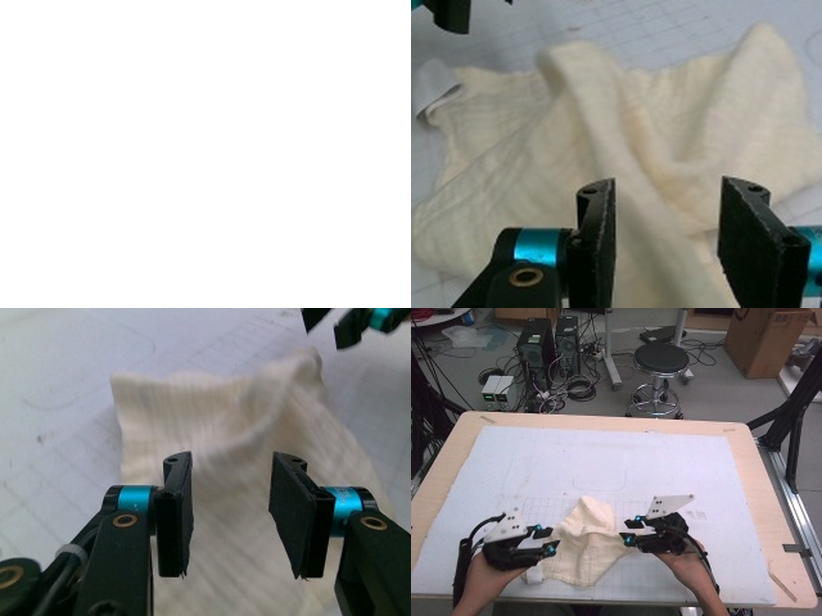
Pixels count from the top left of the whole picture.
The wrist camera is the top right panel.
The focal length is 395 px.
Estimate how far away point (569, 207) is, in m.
0.176
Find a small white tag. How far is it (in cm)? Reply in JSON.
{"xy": [431, 84], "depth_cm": 27.1}
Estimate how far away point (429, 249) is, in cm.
19.0
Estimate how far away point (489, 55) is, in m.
0.297
